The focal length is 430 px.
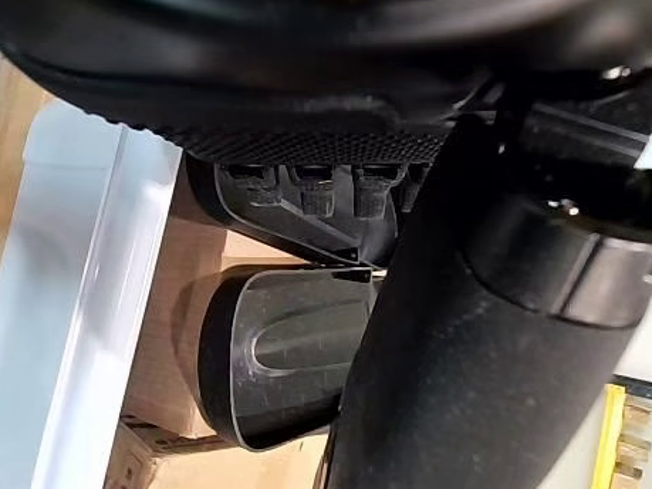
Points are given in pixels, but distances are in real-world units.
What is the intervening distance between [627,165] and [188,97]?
6.2 centimetres

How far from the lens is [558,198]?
0.190 ft

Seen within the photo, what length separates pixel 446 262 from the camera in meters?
0.066

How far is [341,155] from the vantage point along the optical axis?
0.303 feet

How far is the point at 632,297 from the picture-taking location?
0.060 m

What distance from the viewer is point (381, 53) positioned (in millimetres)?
50

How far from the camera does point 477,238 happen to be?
0.204ft

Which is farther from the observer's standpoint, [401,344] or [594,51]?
[401,344]

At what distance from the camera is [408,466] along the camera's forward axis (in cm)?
8.2

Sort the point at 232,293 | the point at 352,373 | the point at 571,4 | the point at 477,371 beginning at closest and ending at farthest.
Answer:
the point at 571,4 → the point at 477,371 → the point at 352,373 → the point at 232,293

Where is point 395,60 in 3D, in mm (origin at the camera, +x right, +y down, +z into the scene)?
(8, -22, 51)

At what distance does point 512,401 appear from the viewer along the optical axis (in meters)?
0.070

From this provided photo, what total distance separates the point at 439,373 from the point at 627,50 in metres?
0.053

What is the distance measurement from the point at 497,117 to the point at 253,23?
35 mm

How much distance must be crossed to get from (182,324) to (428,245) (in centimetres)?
33.4

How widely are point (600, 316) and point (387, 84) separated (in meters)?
0.045

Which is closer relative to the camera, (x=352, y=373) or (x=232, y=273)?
(x=352, y=373)

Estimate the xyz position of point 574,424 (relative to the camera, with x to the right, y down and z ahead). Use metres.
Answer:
(0.043, 0.031, 0.072)

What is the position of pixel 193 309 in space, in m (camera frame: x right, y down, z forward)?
(-0.108, 0.054, 0.362)

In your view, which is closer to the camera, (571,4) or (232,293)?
(571,4)

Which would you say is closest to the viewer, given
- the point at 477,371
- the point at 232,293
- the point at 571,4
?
the point at 571,4

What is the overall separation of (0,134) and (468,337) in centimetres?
70.9

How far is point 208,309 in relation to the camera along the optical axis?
34.8 cm
